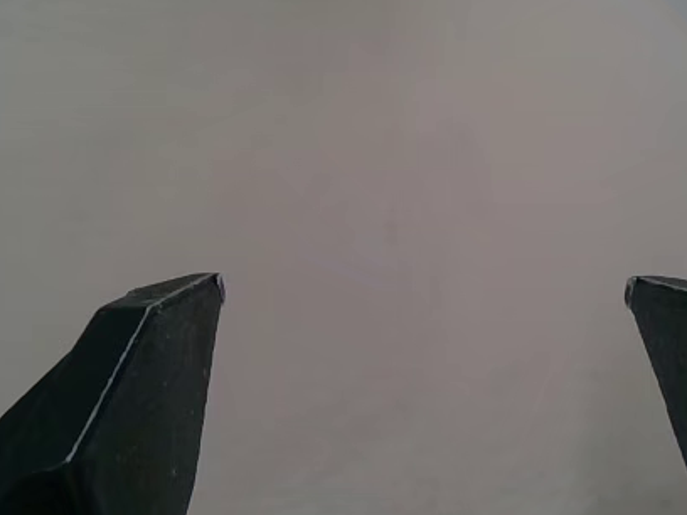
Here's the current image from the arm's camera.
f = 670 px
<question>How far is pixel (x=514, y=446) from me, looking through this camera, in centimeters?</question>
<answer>Roughly 21.5cm</answer>
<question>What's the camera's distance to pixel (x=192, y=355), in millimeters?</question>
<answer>Roughly 91mm</answer>
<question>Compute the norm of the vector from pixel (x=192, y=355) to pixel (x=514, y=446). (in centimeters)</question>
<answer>Roughly 15.3cm</answer>
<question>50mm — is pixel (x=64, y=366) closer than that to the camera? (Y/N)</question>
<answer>N</answer>
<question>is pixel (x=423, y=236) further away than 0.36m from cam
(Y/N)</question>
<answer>N</answer>
